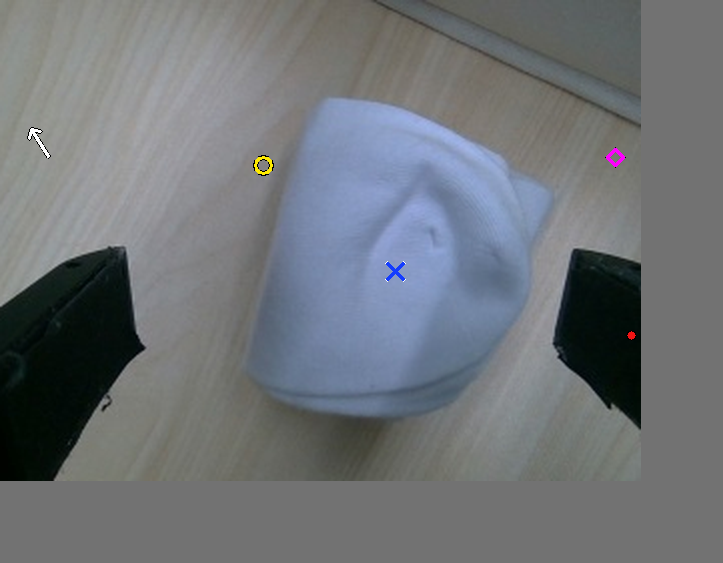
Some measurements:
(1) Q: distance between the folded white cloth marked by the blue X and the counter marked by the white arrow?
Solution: About 0.162 meters
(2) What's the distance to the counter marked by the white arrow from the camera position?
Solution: About 0.177 meters
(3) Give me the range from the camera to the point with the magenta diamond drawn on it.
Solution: About 0.161 meters
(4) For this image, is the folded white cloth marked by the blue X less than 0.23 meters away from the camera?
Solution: Yes
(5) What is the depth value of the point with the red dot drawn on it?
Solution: About 0.075 meters
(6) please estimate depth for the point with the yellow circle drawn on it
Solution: About 0.170 meters
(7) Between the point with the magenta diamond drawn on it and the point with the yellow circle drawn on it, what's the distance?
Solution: About 0.130 meters
